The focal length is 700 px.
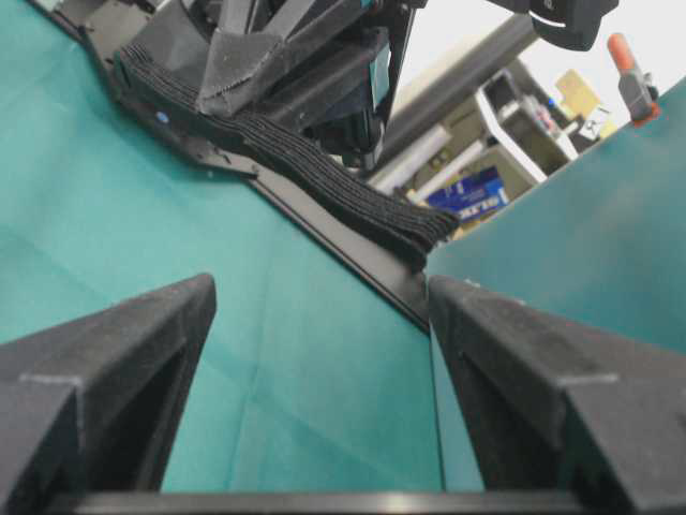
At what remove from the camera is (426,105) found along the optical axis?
2715 millimetres

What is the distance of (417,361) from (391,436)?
0.14 m

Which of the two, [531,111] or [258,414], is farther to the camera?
[531,111]

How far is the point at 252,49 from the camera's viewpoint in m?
0.21

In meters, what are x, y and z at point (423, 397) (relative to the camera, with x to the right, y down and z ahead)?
(0.087, 0.133, 0.704)

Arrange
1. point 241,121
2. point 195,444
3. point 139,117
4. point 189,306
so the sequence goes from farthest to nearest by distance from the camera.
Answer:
point 139,117, point 195,444, point 241,121, point 189,306

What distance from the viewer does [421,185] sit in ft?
9.64

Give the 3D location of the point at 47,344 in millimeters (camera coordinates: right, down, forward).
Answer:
(-39, 11, 93)

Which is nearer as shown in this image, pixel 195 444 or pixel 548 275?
pixel 195 444

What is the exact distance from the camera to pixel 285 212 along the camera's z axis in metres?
0.72

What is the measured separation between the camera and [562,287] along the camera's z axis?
2.316ft

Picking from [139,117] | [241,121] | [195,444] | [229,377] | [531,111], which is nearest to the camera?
[241,121]

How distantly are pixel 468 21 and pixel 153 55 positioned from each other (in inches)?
91.95

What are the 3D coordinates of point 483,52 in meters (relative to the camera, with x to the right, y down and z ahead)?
(0.555, -0.811, 2.634)

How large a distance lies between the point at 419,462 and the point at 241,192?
1.002 ft

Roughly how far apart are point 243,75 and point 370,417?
44.2 cm

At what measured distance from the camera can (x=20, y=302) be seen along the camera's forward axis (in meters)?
0.40

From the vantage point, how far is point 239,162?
26.39 inches

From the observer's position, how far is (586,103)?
115.81 inches

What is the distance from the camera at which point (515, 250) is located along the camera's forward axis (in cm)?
80.4

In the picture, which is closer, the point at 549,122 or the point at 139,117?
the point at 139,117

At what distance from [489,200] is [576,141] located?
50.7 cm

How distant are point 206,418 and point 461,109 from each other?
100.38 inches
